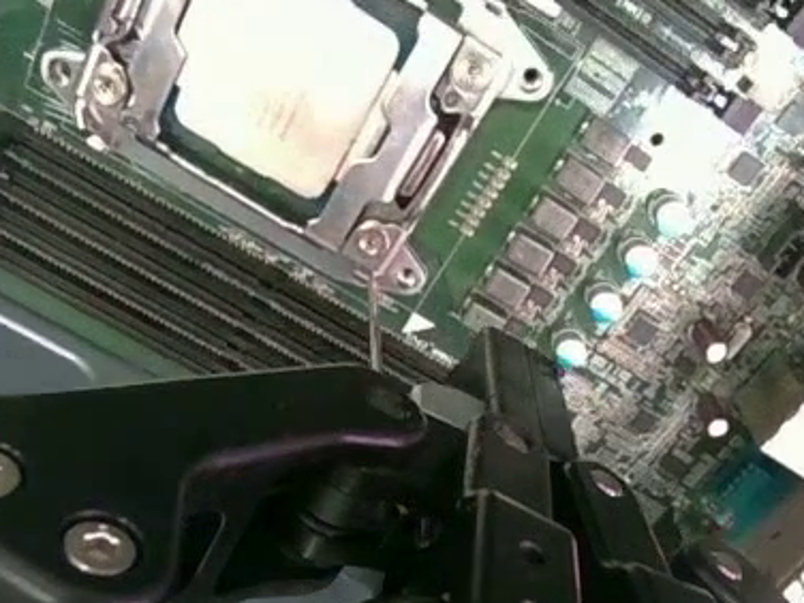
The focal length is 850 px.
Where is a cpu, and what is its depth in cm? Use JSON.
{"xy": [276, 71], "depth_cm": 18.9}
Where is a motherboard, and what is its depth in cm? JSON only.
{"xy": [666, 152], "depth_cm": 20.0}
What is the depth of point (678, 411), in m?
0.233
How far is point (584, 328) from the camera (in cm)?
22.3
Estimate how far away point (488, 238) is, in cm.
21.3
